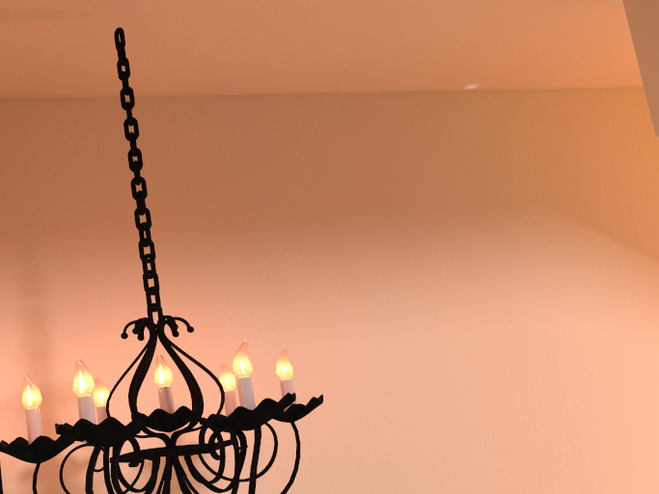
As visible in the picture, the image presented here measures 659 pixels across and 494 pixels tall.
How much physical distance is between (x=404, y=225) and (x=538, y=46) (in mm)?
583

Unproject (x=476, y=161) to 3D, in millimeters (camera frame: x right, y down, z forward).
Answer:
(418, -242, 2482)

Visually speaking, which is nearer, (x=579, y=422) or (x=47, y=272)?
(x=47, y=272)

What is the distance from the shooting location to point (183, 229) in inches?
85.6

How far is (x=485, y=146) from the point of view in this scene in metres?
2.51

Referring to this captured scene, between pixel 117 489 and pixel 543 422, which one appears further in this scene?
pixel 543 422

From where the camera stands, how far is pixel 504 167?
8.21ft

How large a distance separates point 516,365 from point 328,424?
0.56 m

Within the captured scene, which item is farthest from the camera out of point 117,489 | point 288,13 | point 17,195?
point 17,195

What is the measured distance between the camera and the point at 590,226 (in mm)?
2529

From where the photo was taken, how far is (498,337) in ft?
7.70

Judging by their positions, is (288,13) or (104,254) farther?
(104,254)

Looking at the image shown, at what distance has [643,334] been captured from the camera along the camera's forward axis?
8.14ft

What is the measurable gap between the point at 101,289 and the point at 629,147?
64.0 inches

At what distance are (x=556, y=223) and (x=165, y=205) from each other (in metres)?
1.12

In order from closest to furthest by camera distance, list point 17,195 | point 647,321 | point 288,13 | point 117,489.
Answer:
point 117,489 < point 288,13 < point 17,195 < point 647,321

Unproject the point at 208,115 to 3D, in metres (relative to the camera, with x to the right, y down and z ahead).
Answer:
(-0.32, -0.35, 2.29)

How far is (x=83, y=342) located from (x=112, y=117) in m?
0.59

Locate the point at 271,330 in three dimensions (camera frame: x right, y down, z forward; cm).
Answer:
(-15, 21, 217)

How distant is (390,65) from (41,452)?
1.34 metres

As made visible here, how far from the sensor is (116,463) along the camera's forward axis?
1.43 meters

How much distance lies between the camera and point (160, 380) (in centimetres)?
162

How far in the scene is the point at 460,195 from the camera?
244 centimetres
